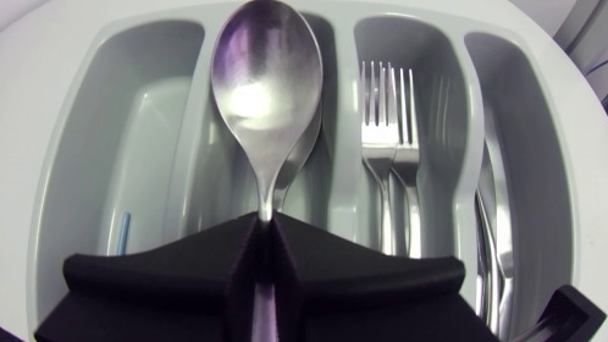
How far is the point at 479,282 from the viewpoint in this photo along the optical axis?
124 mm

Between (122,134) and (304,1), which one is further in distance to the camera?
(122,134)

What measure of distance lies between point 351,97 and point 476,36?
9.6cm

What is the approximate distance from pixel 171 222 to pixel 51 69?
10.75 inches

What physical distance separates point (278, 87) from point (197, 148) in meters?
0.039

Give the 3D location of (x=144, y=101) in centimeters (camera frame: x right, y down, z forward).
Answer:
(-11.2, -4.7, 16.8)

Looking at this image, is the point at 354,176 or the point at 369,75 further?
the point at 369,75

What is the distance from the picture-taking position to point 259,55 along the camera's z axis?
9.8 centimetres

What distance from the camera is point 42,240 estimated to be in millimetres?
88

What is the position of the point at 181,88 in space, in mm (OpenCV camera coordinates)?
(-83, -56, 171)

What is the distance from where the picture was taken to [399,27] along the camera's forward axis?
0.420ft

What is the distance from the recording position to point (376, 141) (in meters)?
0.148

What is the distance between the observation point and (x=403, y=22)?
125 millimetres

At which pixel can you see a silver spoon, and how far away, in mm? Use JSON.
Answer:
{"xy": [264, 75], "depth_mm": 99}

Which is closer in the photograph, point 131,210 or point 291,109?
point 291,109

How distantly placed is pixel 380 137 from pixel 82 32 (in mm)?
324

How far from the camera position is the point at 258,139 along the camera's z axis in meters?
0.099

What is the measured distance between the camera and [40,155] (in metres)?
0.157
